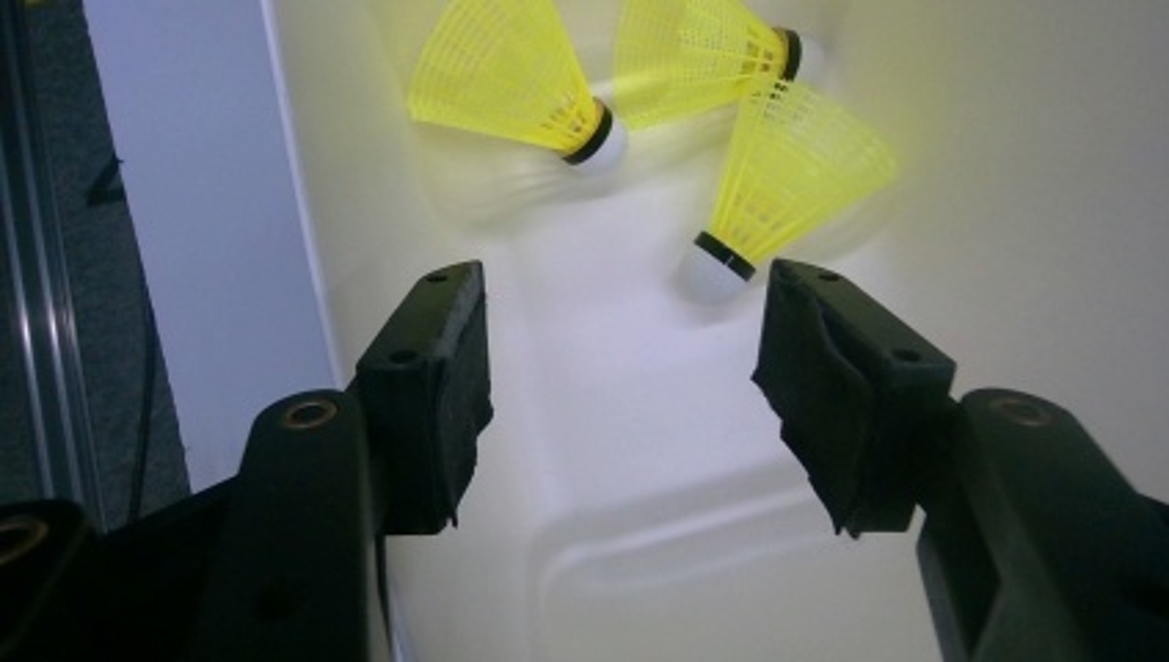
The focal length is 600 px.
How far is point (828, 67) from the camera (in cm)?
24.3
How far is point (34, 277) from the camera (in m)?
0.872
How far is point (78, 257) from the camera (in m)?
0.881
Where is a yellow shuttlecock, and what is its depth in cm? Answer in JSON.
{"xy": [696, 45], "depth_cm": 20.1}
